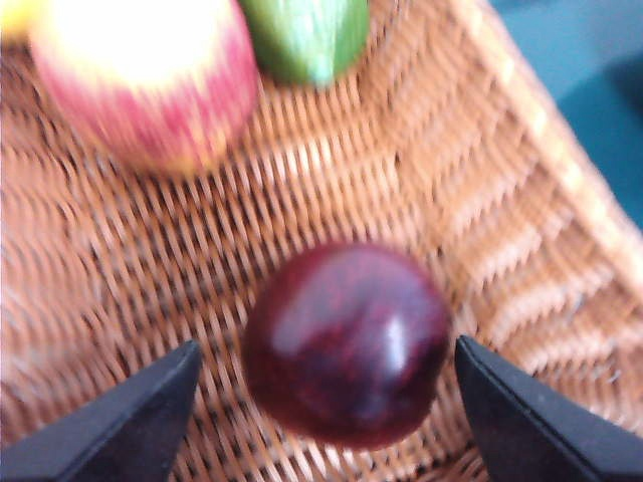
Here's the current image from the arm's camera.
In this image, is the plum narrower than 24 millimetres? Write 1 for yes and 0 for no. -> 0
Checking: how far is the wicker basket from my camera right now? -> ~156 millimetres
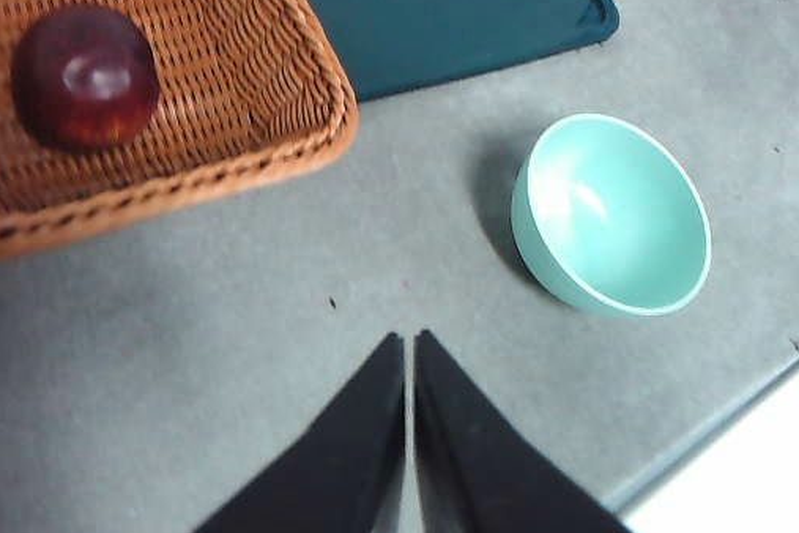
Checking: how far is the plum from my camera right now? -> ~304 millimetres
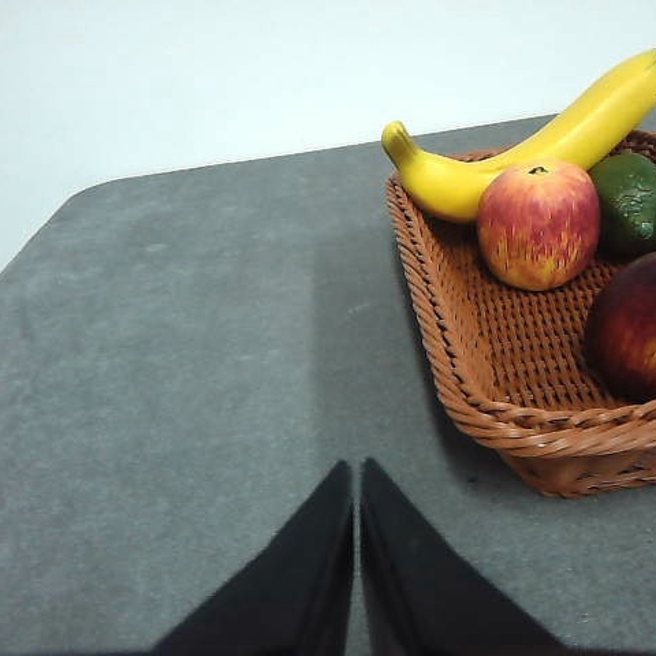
Checking: how far is the small green fruit from my camera right now? -> ~362 millimetres
